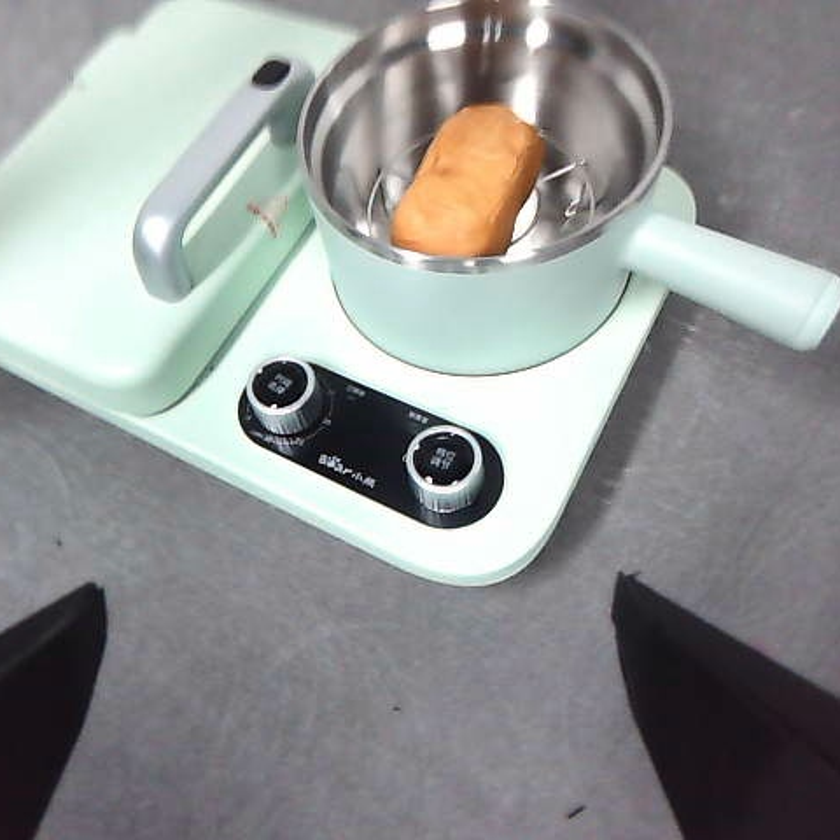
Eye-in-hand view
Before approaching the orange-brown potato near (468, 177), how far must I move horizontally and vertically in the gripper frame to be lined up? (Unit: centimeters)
Right by 4.5 centimeters and up by 4.7 centimeters.
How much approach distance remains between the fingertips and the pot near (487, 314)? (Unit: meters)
Approximately 0.225 meters.
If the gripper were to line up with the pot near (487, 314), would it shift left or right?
Right.
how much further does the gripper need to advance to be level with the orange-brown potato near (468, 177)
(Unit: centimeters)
Approximately 23.6 centimeters.
